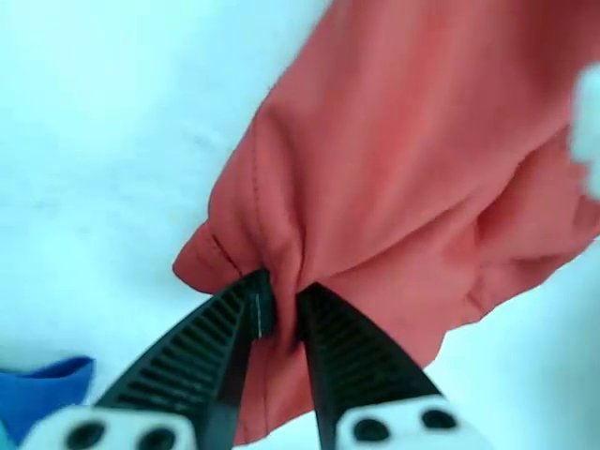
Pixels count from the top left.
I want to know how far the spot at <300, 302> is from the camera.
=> 12.6 centimeters
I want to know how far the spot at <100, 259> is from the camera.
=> 19.7 centimeters
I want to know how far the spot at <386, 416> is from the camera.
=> 7.5 centimeters
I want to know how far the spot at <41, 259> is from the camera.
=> 19.8 centimeters
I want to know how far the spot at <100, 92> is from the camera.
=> 16.9 centimeters
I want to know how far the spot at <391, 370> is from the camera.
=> 9.0 centimeters
